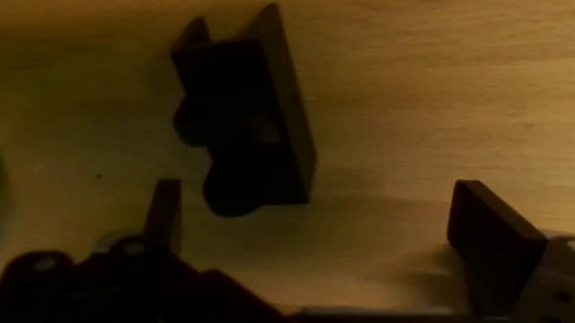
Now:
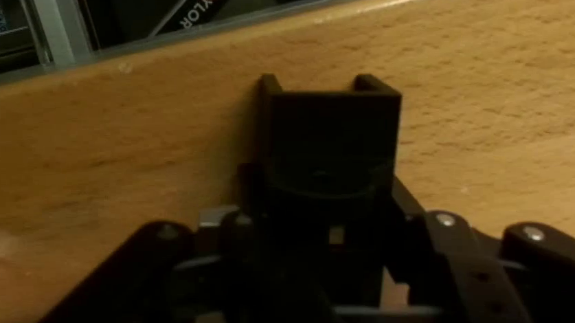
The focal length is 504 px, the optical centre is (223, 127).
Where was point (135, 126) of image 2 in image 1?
[63, 18]
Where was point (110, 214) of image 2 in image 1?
[55, 78]
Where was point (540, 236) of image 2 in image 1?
on the gripper
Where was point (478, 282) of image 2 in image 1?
on the gripper
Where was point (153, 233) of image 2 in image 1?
on the gripper
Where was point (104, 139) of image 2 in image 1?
[43, 25]
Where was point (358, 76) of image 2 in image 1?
[224, 1]
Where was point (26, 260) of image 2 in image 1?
[5, 100]
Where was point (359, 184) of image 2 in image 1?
moved
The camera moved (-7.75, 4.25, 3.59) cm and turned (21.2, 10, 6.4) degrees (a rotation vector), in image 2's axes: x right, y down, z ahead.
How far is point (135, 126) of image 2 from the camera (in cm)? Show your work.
Match in image 1: (63, 18)
Lens distortion: small
Corrected for the turn = (63, 18) rotated by (-21.2, -10, -6.4) degrees = (-42, 231)
Disparity in x = -42 - 135 = -177 px
Pixels from centre = -42 - 223 = -265 px
Depth = (focal length × move right - pixels from centre × move ahead) / disparity = (504 × (-7.75) - (-265) × 3.59) / (-177) = (-3906 - (-951.35)) / (-177) = -2954.65 / (-177) = 16.7 cm
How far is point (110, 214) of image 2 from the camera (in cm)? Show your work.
Match in image 1: (55, 78)
Lens distortion: small
Corrected for the turn = (55, 78) rotated by (-21.2, -10, -6.4) degrees = (-54, 300)
Disparity in x = -54 - 110 = -164 px
Pixels from centre = -54 - 223 = -277 px
Depth = (focal length × move right - pixels from centre × move ahead) / disparity = (504 × (-7.75) - (-277) × 3.59) / (-164) = (-3906 - (-994.43)) / (-164) = -2911.57 / (-164) = 17.8 cm
